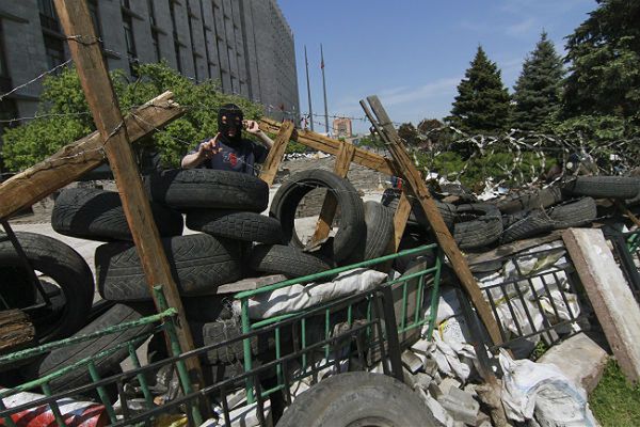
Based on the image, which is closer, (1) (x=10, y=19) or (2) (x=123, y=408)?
(2) (x=123, y=408)

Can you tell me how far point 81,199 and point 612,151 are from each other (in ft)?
22.1

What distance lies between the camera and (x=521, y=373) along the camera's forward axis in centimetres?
304

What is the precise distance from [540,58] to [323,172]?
2868 cm

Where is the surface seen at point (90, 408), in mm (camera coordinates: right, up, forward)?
(-1173, -993, 2061)

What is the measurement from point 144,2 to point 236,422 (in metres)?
33.4

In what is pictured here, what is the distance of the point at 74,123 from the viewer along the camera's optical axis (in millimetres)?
15188

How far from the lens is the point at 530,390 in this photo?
291 centimetres

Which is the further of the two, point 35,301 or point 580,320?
point 580,320

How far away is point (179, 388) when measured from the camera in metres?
2.51

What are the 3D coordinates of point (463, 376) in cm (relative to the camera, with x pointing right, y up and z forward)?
(114, -129, 321)

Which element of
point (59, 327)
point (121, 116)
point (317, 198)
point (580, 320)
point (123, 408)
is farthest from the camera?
point (317, 198)

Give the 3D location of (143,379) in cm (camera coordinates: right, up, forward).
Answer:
(-91, -86, 208)

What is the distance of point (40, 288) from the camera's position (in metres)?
2.71

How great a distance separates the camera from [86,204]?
253 cm

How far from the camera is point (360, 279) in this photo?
299 cm

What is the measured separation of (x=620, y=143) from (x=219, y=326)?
6.14 meters

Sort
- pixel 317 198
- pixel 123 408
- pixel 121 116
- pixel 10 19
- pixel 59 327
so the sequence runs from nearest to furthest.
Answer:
pixel 123 408
pixel 121 116
pixel 59 327
pixel 317 198
pixel 10 19

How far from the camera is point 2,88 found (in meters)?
18.4

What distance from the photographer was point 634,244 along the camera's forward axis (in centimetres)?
427

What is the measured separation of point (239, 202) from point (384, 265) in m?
1.39

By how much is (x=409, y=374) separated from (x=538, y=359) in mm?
1313
